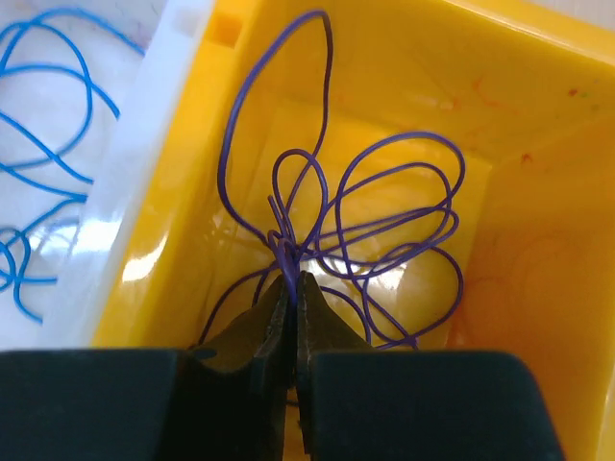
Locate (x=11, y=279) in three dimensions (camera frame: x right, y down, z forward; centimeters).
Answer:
(-11.6, 1.8, 14.6)

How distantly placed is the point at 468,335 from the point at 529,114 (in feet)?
0.278

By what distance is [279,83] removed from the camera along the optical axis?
0.469 ft

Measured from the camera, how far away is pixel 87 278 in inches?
3.16

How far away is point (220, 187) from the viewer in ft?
0.327

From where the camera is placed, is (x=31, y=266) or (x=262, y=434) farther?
(x=31, y=266)

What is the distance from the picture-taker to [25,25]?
0.497 feet

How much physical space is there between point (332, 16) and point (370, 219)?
0.256ft

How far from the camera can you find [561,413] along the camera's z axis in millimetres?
98

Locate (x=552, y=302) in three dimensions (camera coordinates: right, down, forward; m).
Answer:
(0.072, 0.020, 0.111)

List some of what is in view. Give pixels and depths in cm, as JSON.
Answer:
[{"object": "bin", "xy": [538, 240], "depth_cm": 12.4}]

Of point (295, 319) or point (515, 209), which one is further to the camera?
point (515, 209)

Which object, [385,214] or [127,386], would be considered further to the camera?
[385,214]

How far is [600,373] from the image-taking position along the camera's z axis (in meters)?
0.091

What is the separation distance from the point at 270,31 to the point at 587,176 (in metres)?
0.101

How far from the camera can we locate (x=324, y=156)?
0.160 metres

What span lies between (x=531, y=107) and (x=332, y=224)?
0.083 metres

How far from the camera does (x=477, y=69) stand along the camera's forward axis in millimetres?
122
